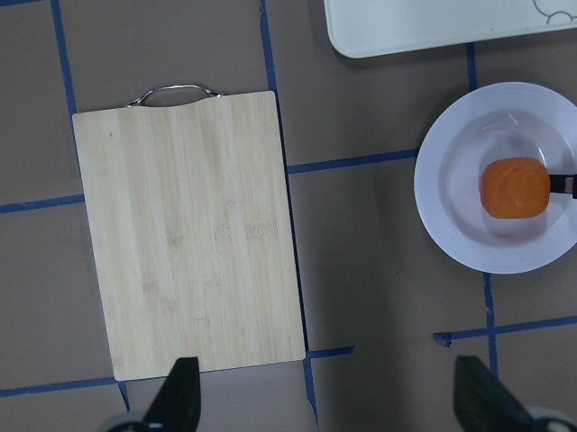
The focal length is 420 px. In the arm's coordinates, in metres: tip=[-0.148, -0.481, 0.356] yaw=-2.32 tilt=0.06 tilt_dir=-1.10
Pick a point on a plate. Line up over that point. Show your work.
Plate: at (501, 121)
Spot straight below the gripper: (297, 246)
Gap right in the picture ≈ 0.242 m
Gap up in the picture ≈ 0.148 m
Picture right, in the arm's axes = (cos(yaw), sin(yaw)) = (cos(-2.32), sin(-2.32)) = (-0.681, -0.732)
Picture up, in the arm's axes = (-sin(yaw), cos(yaw)) = (0.732, -0.681)
Move = gap right * picture right + gap up * picture up = 0.242 * (-0.681, -0.732) + 0.148 * (0.732, -0.681) = (-0.056, -0.278) m
New position = tip + move = (-0.148, -0.481) + (-0.056, -0.278) = (-0.204, -0.759) m
Distance to move = sqrt((-0.056)^2 + (-0.278)^2) = 0.284 m
Lined up before the move (within 0.02 m)? 0.284 >= 0.02, so no
